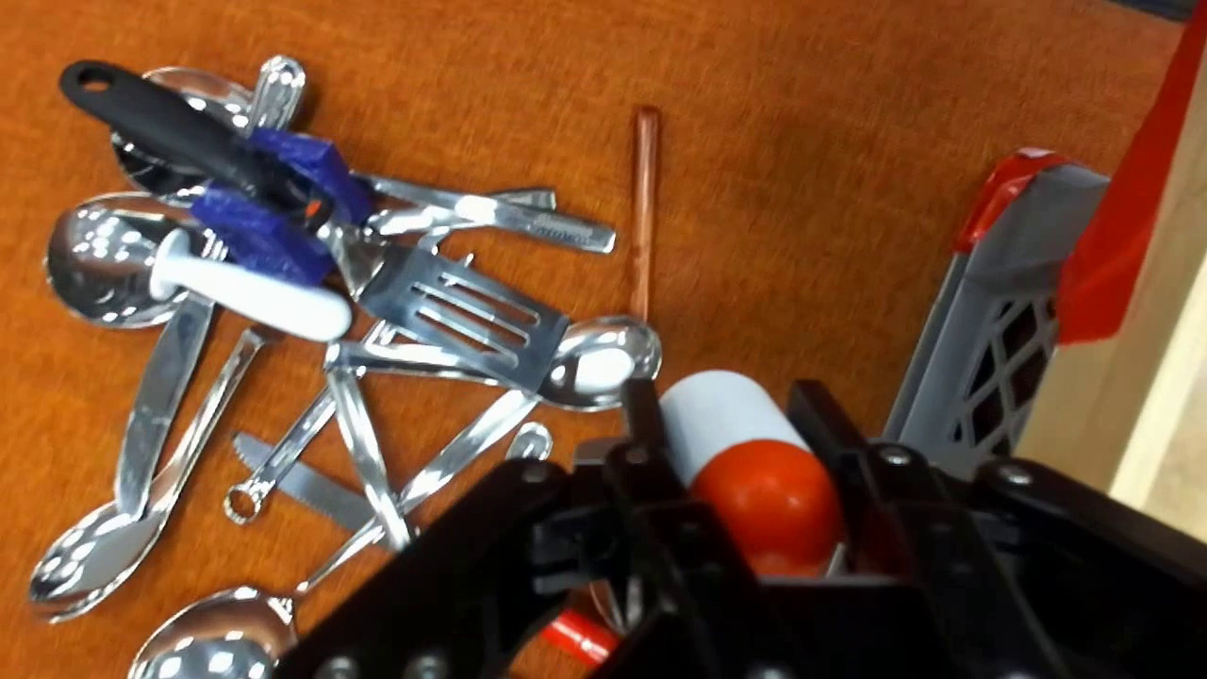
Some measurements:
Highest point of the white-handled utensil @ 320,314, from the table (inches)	1.0
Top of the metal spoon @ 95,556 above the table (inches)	0.8
